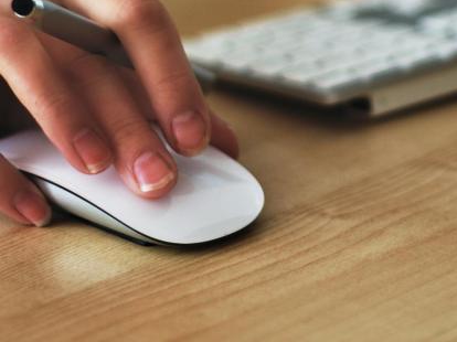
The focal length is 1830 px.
Tell me how far into the scene the white keyboard at <383, 41> sits, measured from the camera. Measure in millimeters. Tell me briefly. 927 mm, roughly.
From this vantage point, how far off is the pen at <84, 32> (millimeters)? Tell me briefly. Its depth is about 755 mm.
Does the gap between the lens and the spot at <442, 230> exceed 1500 mm? no
Would the spot at <318, 115> be more than 500 mm from the camera in this shot? yes
